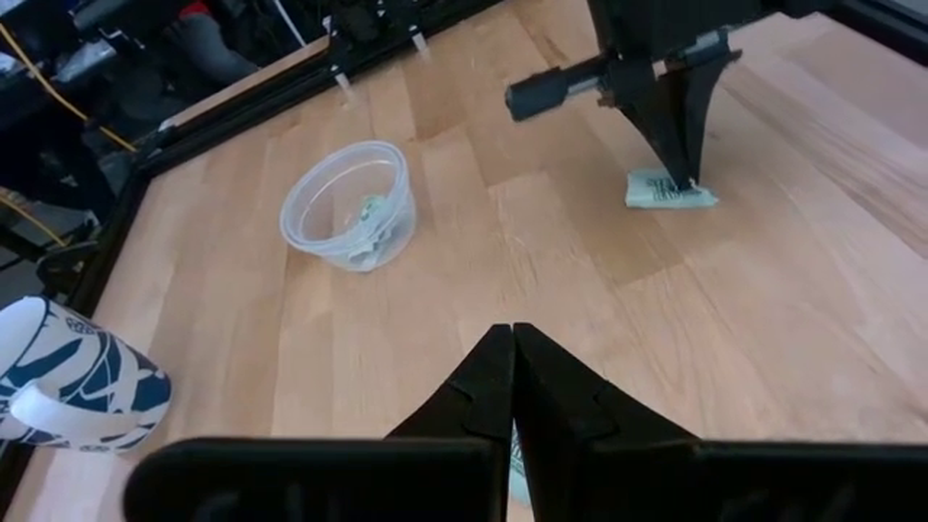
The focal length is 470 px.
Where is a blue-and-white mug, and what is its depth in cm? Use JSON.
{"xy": [84, 390], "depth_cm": 30.1}
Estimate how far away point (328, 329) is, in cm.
34.4
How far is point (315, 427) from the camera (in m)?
0.30
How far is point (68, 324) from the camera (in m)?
0.30
